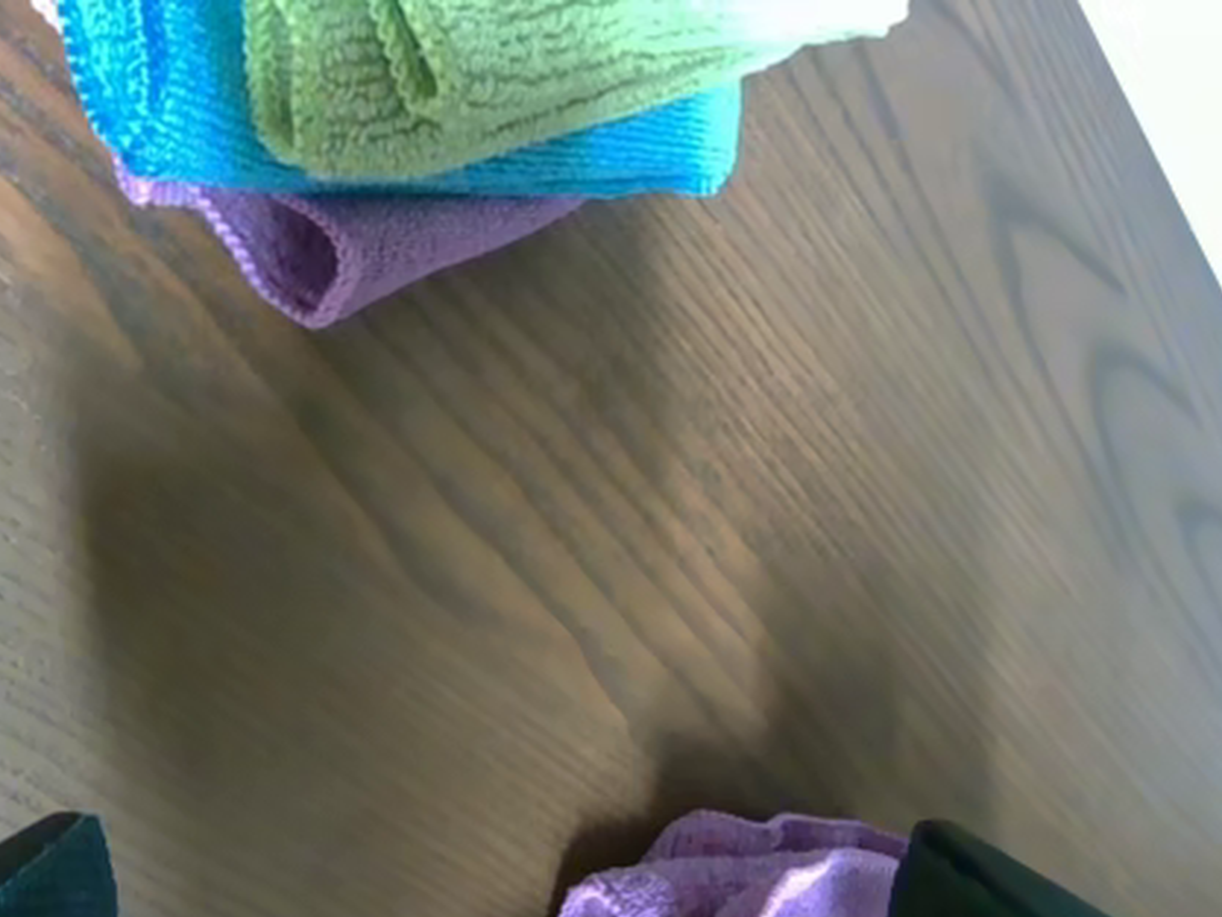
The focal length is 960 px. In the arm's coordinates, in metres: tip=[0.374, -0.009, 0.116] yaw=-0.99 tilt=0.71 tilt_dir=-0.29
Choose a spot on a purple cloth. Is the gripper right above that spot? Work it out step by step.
Purple cloth: at (332, 250)
Where the gripper would land: (158, 673)
Offset right in the picture ≈ 0.028 m
Offset up in the picture ≈ 0.089 m
Picture right, in the arm's axes = (cos(yaw), sin(yaw)) = (cos(-0.99), sin(-0.99)) = (0.549, -0.836)
Picture up, in the arm's axes = (-sin(yaw), cos(yaw)) = (0.836, 0.549)
Move = offset right × picture right + offset up × picture up = 0.028 × (0.549, -0.836) + 0.089 × (0.836, 0.549) = (0.090, 0.025) m
Target = tip + move = (0.374, -0.009) + (0.090, 0.025) = (0.464, 0.016) m
Length of the move = √(0.090² + 0.025²) = 0.093 m
Lined up (within 0.02 m)? 0.093 ≥ 0.02, so no
